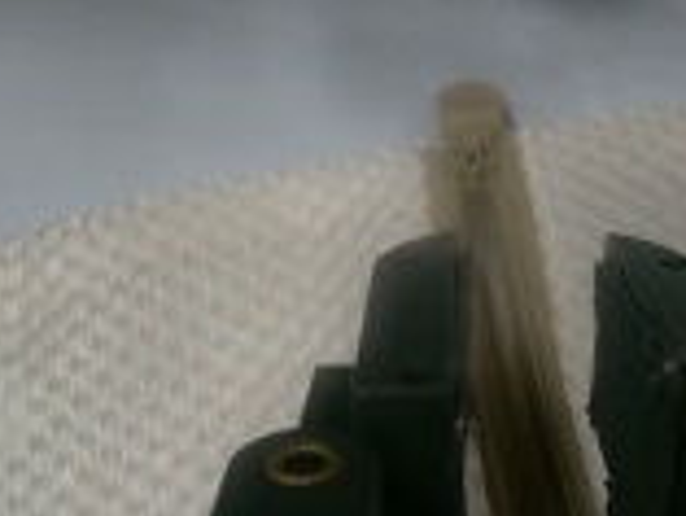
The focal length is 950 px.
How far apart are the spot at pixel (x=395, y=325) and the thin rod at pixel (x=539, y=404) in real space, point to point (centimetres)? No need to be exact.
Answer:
4
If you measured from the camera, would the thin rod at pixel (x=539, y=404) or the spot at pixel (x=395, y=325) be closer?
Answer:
spot at pixel (x=395, y=325)
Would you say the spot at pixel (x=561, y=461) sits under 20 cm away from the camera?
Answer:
Yes
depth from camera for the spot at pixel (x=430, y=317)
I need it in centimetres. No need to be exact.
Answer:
8
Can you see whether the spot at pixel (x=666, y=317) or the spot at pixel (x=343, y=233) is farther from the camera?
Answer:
spot at pixel (x=343, y=233)
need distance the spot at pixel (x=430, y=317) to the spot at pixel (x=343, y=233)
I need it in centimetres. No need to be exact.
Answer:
7
